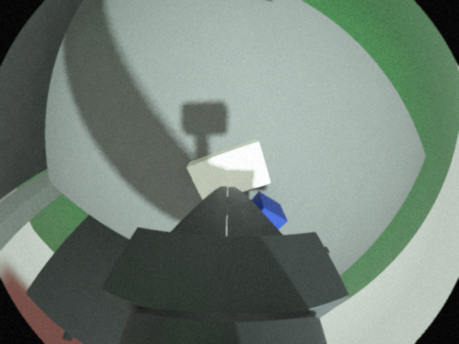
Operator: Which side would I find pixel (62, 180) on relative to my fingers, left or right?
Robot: Pixel (62, 180)? left.
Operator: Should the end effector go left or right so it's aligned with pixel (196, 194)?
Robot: I'm going with left.
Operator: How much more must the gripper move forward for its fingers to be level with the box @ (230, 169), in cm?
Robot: 3.5 cm.
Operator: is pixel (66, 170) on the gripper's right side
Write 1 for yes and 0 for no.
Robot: 0
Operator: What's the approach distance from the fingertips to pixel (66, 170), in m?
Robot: Pixel (66, 170) is 0.057 m ahead.
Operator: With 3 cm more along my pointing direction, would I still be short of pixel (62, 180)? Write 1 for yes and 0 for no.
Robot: 1
